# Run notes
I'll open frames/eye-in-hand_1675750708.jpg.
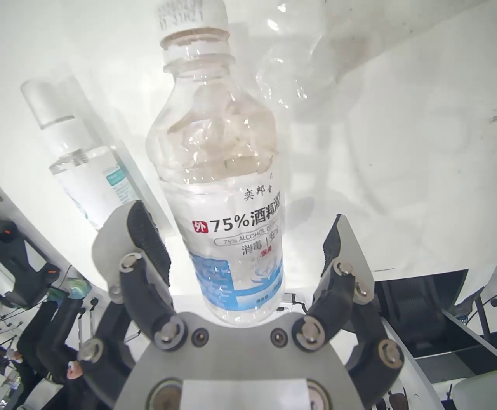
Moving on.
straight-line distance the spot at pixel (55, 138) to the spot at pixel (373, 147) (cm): 20.3
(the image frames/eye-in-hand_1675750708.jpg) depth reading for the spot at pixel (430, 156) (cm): 11.5
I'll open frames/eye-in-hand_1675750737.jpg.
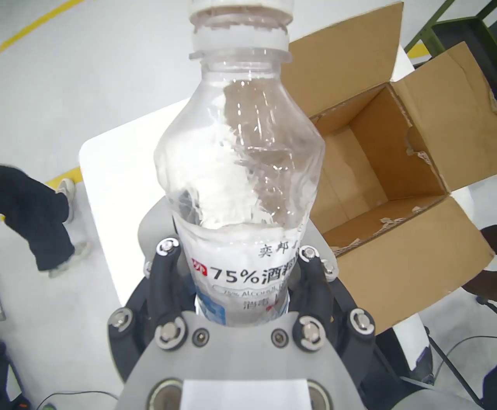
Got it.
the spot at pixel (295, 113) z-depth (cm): 7.2
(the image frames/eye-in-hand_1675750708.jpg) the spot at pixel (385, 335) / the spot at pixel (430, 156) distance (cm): 11.8
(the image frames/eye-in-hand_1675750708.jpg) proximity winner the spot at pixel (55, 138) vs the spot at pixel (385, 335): spot at pixel (385, 335)
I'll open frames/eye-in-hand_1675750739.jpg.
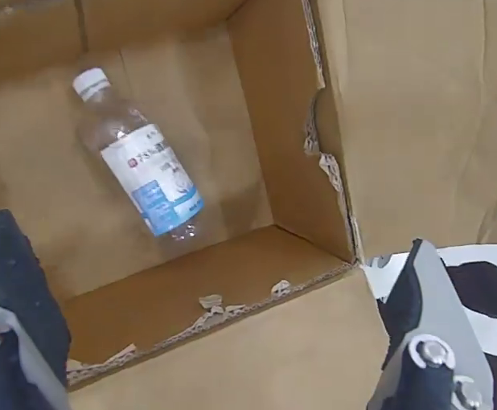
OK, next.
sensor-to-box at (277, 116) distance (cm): 36.0
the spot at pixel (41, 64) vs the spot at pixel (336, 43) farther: spot at pixel (41, 64)
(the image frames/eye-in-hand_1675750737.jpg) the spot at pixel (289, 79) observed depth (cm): 26.6
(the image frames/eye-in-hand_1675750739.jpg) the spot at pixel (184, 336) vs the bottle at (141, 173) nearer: spot at pixel (184, 336)
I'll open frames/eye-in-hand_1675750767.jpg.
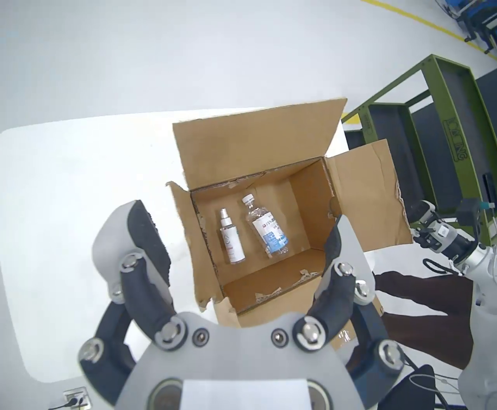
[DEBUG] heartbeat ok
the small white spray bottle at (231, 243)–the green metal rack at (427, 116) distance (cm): 143.6
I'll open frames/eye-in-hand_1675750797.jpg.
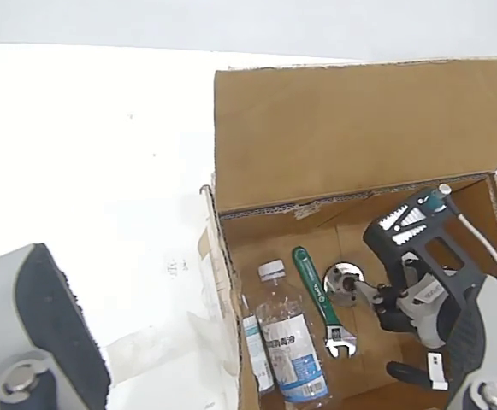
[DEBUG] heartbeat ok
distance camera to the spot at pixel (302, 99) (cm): 29.9
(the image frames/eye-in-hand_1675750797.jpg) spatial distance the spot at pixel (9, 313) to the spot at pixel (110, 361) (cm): 40.2
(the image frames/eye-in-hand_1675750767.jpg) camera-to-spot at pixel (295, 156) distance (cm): 36.9
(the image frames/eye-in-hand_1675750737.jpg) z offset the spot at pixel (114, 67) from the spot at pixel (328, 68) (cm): 91.0
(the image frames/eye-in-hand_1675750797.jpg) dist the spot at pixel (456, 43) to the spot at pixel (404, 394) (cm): 146.2
